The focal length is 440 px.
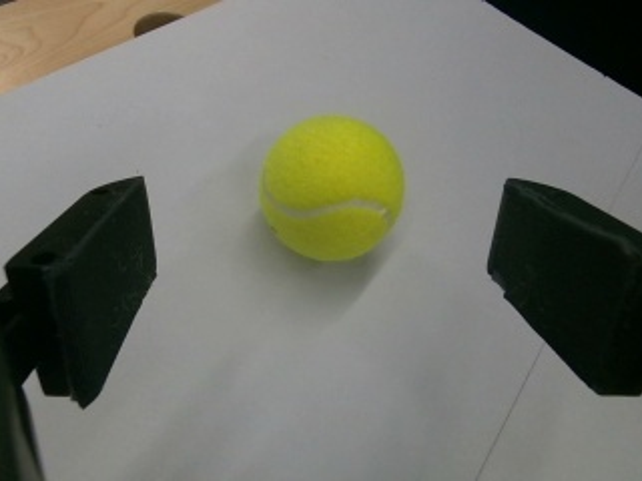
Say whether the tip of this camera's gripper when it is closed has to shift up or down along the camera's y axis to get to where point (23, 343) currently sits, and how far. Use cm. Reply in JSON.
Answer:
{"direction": "down", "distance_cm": 2.1}

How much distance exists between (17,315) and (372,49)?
31.9cm

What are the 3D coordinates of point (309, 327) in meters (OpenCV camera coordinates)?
(-0.005, 0.040, 0.200)

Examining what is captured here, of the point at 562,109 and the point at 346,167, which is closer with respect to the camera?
the point at 346,167

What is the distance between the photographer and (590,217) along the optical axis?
8.4 centimetres

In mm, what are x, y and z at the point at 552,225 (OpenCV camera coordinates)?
(44, -3, 86)

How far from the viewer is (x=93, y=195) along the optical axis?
88 millimetres

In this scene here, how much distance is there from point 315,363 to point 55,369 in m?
0.132

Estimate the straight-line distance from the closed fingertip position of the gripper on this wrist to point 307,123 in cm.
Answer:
9.3

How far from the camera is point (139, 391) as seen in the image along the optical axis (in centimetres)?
16.8

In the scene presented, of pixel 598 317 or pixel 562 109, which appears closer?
pixel 598 317

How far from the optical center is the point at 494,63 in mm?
360

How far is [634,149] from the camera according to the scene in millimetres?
340

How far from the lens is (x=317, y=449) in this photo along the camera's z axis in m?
0.173

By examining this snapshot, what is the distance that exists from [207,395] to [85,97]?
18.4 centimetres

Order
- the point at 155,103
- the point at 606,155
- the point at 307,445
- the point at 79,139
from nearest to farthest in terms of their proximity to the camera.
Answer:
the point at 307,445, the point at 79,139, the point at 155,103, the point at 606,155

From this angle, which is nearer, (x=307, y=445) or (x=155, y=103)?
(x=307, y=445)

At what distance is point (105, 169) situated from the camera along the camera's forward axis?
219mm

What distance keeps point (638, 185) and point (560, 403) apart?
19.1 centimetres

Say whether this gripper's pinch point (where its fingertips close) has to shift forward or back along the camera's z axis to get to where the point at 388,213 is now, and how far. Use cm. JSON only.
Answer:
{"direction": "forward", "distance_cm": 7.8}

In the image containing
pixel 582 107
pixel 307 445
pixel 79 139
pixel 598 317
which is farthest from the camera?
pixel 582 107

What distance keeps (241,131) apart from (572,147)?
23.8 cm

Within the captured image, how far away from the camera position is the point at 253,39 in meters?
0.305

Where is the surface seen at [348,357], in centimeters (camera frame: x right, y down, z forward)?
(1.2, 5.3, 19.7)

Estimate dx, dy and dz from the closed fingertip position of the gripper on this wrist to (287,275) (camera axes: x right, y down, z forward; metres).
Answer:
(-0.014, 0.022, 0.103)

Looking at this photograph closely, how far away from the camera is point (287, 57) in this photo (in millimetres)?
302

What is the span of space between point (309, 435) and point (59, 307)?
5.25 inches
